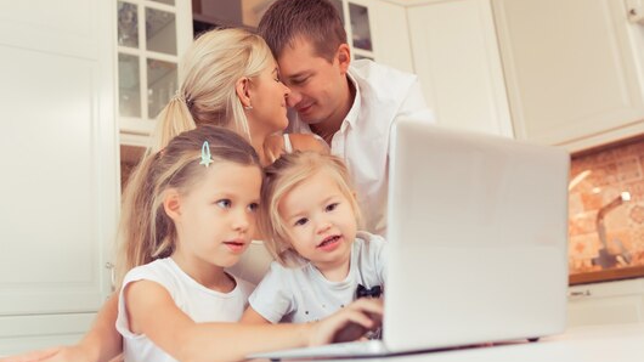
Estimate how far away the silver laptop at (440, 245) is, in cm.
55.9
